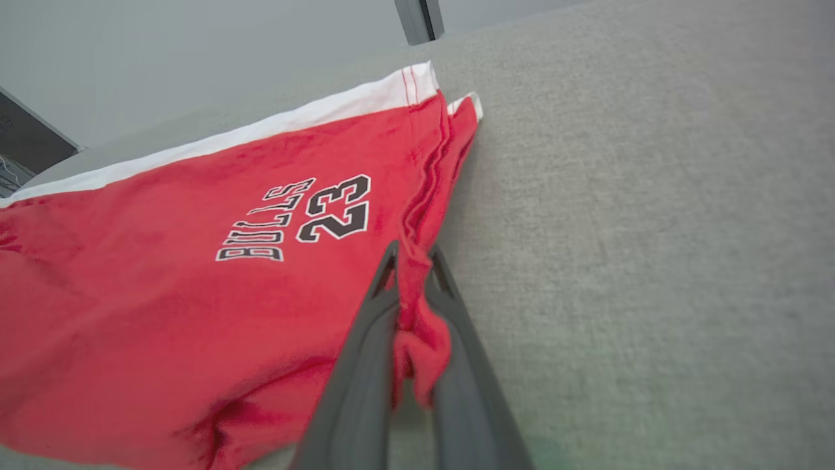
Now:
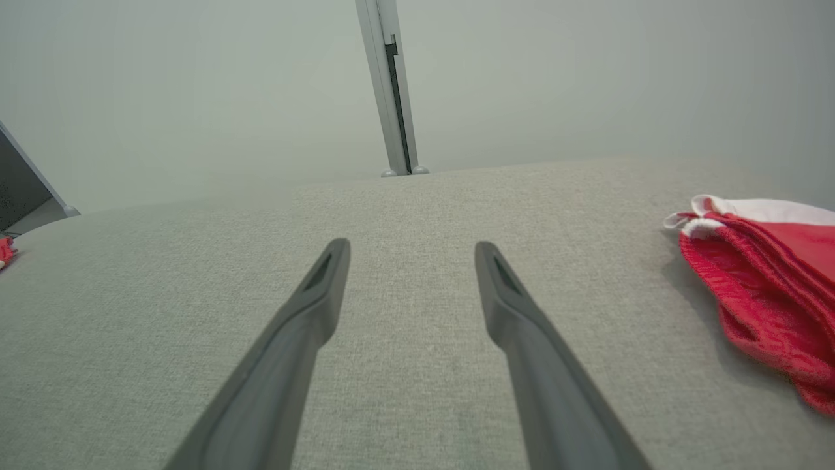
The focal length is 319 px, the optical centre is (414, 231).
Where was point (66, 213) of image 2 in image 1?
[81, 153]
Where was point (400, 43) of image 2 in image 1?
out of view
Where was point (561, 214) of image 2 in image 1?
[714, 72]
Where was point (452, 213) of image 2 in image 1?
[500, 93]
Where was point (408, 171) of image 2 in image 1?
[431, 39]
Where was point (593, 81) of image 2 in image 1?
out of view
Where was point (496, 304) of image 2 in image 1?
on the gripper
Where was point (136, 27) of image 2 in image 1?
out of view
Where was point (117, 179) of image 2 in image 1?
[110, 108]
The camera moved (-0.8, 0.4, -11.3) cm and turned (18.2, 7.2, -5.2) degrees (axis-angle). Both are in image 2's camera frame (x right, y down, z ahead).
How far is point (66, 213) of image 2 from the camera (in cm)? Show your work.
In image 1: (81, 153)
Lens distortion: too large to triangulate
Depth by eye ≈ 87.5 cm
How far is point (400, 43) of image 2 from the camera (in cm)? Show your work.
In image 1: out of view, so can't triangulate
Depth by eye ≈ 57.3 cm
